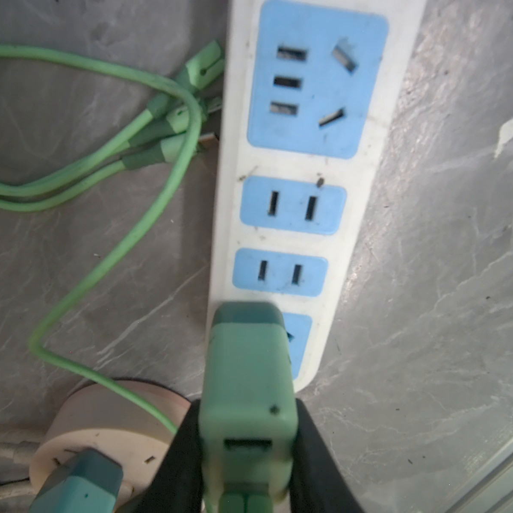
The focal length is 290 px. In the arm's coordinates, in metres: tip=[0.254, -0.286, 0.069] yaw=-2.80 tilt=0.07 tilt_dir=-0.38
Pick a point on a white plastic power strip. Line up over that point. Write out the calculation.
White plastic power strip: pixel (290, 242)
Going straight down, the gripper lands at: (244, 417)
Gap right in the image ≈ 0.014 m
Gap up in the image ≈ 0.049 m
Image right, in the arm's axes = (cos(yaw), sin(yaw)) = (cos(-2.80), sin(-2.80)) = (-0.942, -0.335)
Image up, in the arm's axes = (-sin(yaw), cos(yaw)) = (0.335, -0.942)
Move = gap right × image right + gap up × image up = 0.014 × (-0.942, -0.335) + 0.049 × (0.335, -0.942) = (0.003, -0.051) m
Goal = tip + move = (0.254, -0.286) + (0.003, -0.051) = (0.257, -0.337) m
Distance to move = √(0.003² + (-0.051)²) = 0.051 m
Lined up before moving (within 0.02 m)? 0.051 ≥ 0.02, so no
